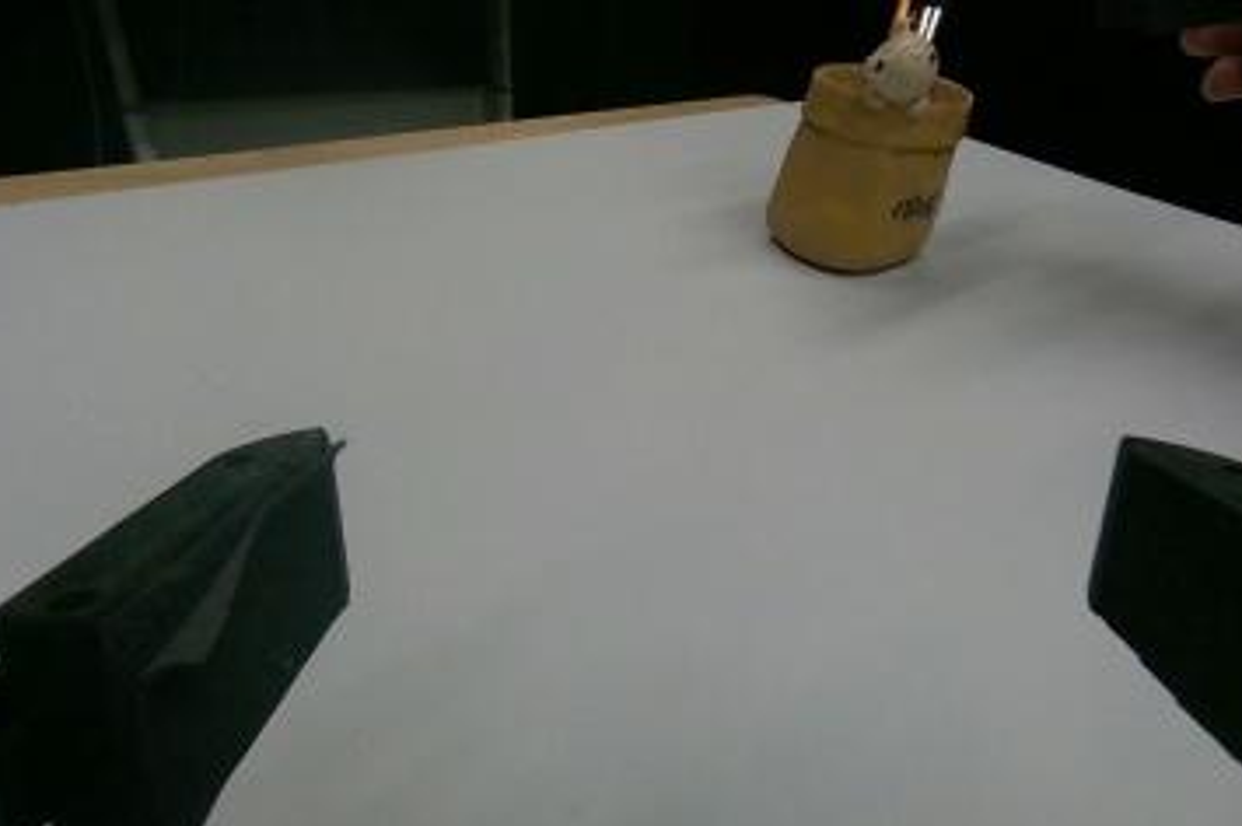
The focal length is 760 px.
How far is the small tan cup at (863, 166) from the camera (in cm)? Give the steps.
Physical size ≈ 7.3 cm
Opposite edges: (793, 142), (942, 194)
Size in the image = √((942 - 793)² + (194 - 142)²) = 158 px
Depth = focal length · physical size / size in the image = 760 · 7.3 / 158 = 35.1 cm
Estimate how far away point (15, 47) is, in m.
1.30
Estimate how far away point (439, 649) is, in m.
0.17
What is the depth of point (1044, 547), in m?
0.22
